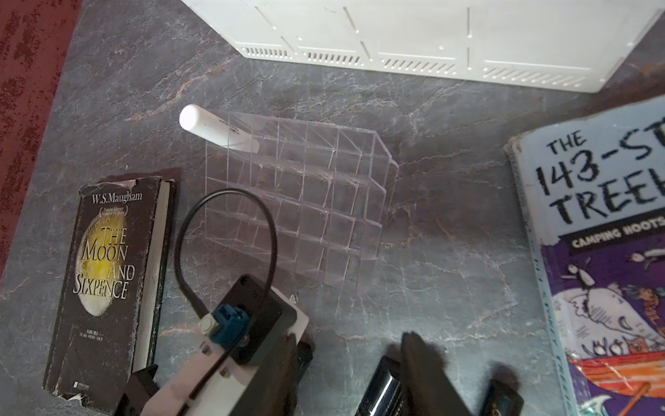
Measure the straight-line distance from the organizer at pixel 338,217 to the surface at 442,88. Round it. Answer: 13 centimeters
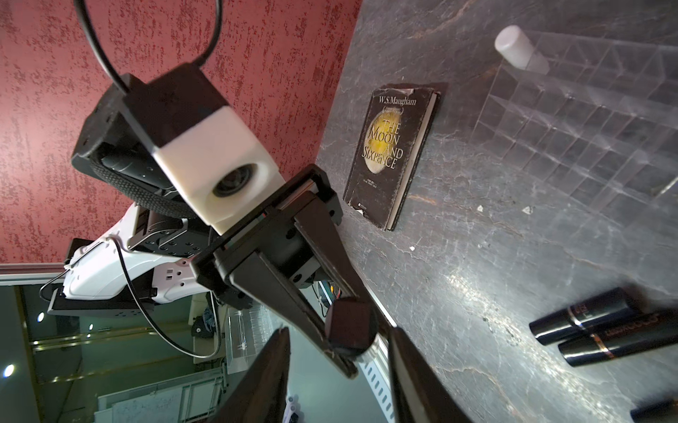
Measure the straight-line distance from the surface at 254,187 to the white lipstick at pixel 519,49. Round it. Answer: 24 centimeters
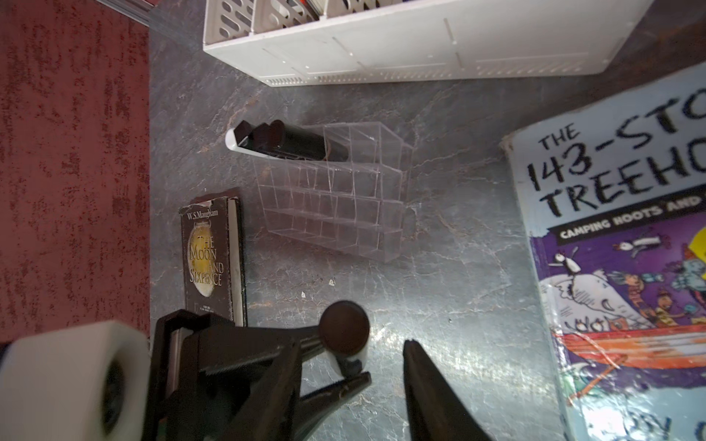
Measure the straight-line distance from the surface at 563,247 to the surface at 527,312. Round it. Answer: 6 centimeters
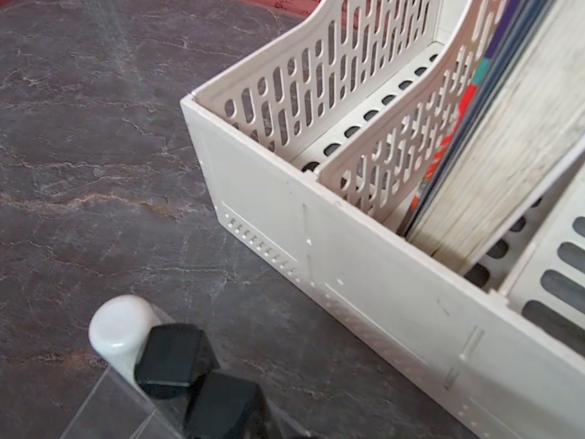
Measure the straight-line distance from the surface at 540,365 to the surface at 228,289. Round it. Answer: 16 centimeters
